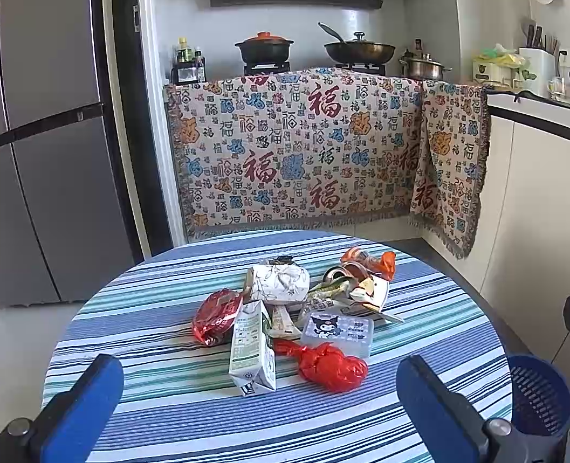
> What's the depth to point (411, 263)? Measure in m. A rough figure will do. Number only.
0.59
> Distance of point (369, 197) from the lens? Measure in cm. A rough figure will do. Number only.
126
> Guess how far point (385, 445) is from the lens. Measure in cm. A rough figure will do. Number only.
27
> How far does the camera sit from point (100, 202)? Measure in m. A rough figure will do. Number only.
1.03
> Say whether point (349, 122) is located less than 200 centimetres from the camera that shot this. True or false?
true
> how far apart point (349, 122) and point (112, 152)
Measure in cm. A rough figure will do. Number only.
83
